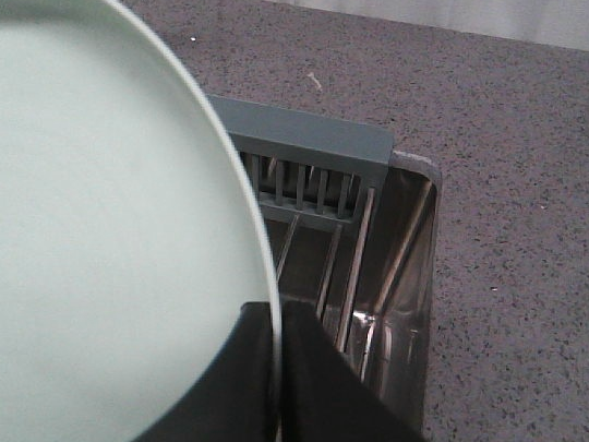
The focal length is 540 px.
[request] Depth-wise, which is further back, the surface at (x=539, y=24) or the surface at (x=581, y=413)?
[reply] the surface at (x=539, y=24)
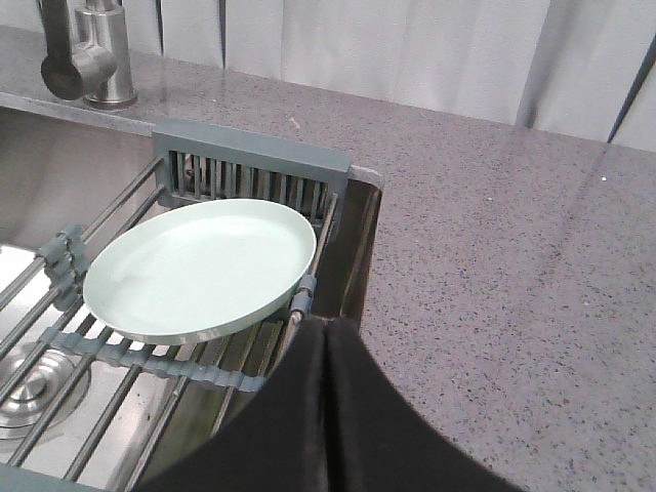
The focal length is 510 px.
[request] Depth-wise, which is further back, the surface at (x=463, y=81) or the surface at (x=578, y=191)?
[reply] the surface at (x=463, y=81)
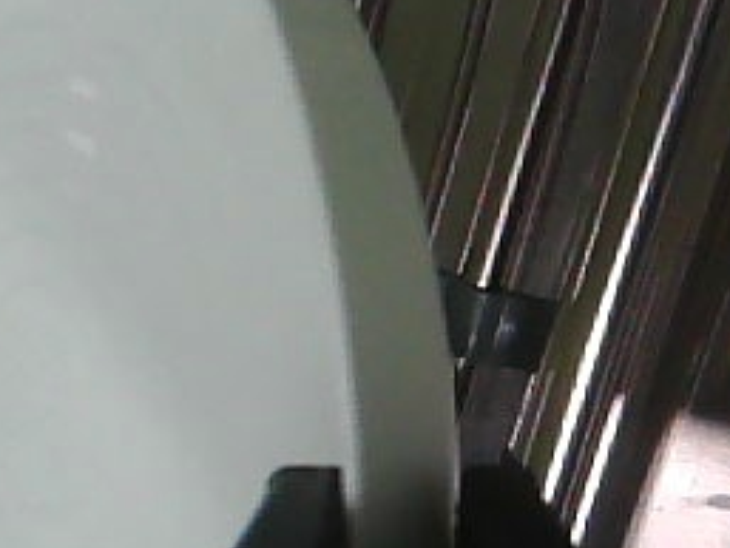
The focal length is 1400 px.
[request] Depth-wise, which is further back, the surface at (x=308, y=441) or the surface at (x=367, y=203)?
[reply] the surface at (x=308, y=441)
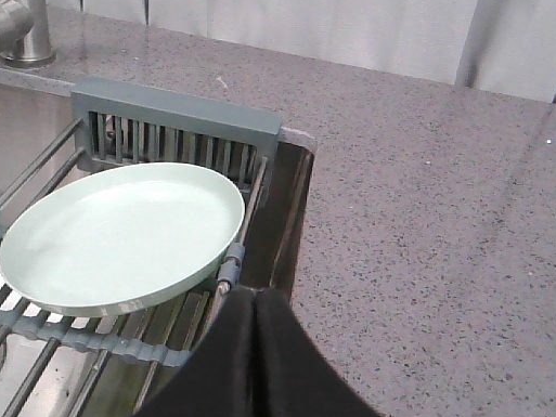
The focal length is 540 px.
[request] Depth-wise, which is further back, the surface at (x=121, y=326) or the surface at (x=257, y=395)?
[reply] the surface at (x=121, y=326)
